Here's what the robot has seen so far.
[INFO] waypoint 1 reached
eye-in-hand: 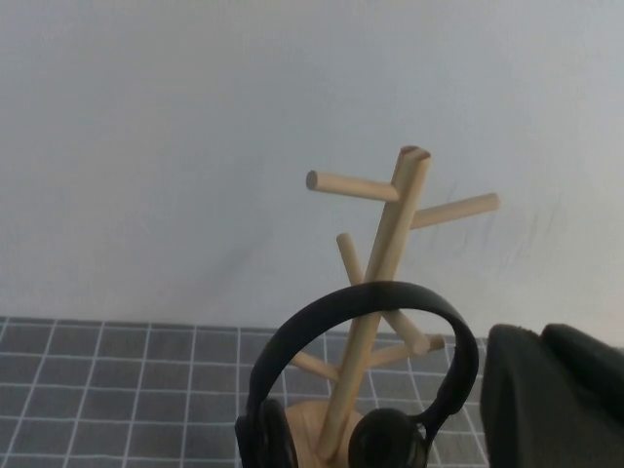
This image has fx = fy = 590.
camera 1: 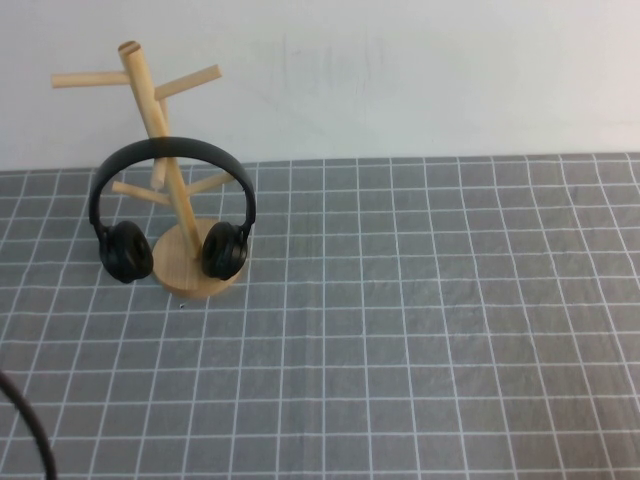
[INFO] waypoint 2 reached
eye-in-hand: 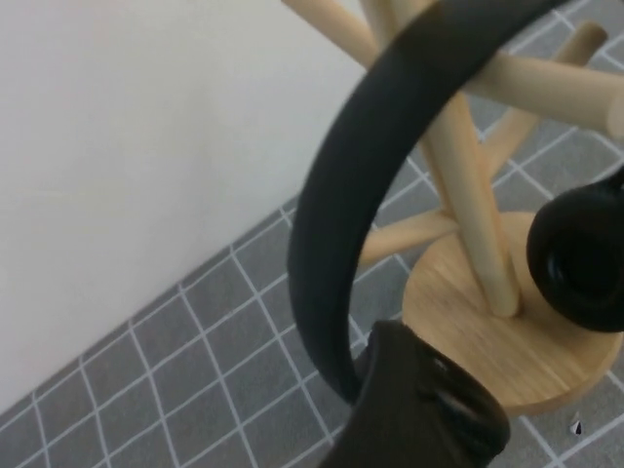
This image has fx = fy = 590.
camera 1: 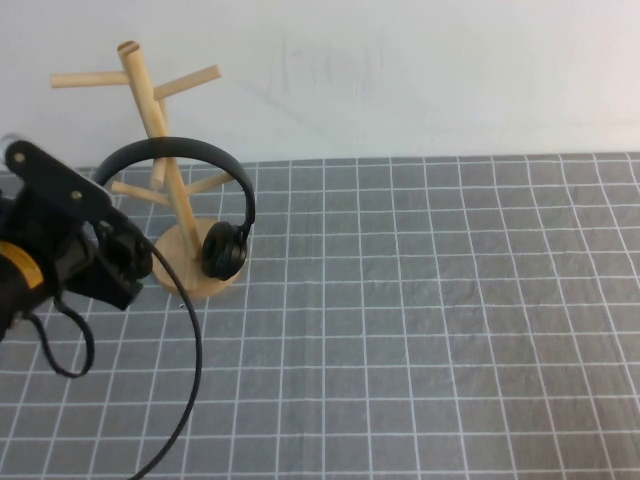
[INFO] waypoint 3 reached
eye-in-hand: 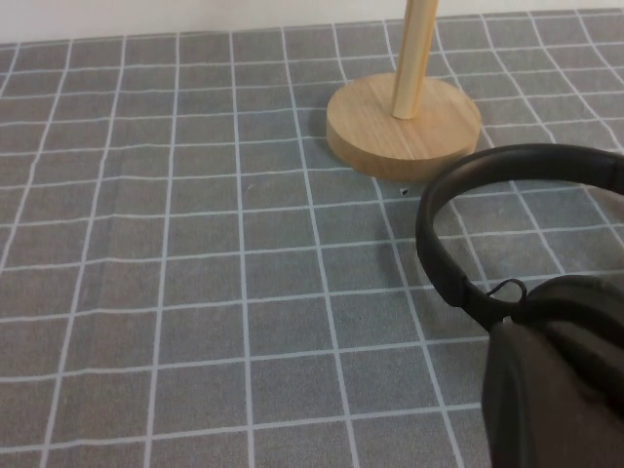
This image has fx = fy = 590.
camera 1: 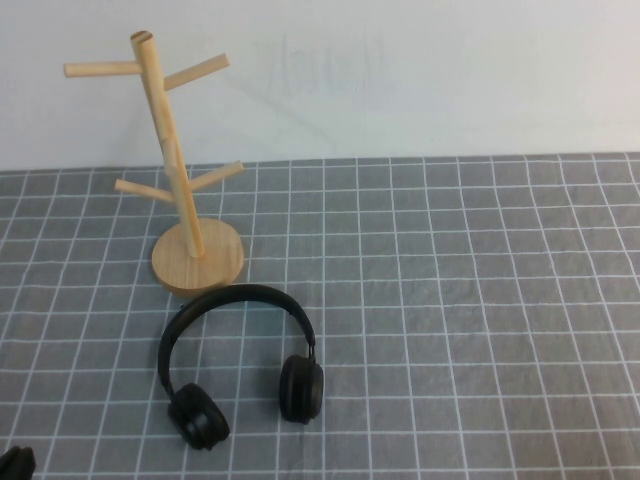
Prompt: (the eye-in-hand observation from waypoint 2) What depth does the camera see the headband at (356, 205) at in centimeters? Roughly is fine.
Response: 14 cm.

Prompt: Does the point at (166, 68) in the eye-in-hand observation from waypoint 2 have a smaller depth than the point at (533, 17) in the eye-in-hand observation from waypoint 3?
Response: Yep.

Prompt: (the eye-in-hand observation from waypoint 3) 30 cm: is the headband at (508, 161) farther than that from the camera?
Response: Yep.

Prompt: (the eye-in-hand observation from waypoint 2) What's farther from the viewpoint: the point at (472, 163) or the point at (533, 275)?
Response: The point at (533, 275).

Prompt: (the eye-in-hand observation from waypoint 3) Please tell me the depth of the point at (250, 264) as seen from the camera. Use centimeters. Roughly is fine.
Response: 36 cm.

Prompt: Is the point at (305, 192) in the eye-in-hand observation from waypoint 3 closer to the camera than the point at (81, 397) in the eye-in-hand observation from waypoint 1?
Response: Yep.

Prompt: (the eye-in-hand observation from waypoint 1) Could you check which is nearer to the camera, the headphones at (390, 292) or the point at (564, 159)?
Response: The headphones at (390, 292).

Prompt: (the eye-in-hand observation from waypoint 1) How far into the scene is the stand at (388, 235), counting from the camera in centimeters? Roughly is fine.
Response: 40 cm.

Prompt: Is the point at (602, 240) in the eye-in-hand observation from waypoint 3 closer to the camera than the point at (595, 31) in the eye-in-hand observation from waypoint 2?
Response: Nope.

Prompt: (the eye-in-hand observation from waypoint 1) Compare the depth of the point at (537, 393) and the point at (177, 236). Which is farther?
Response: The point at (177, 236).

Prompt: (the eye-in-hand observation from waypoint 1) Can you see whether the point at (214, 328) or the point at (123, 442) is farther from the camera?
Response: The point at (214, 328).

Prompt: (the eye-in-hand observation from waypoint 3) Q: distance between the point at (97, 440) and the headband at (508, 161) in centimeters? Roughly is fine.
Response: 31 cm.

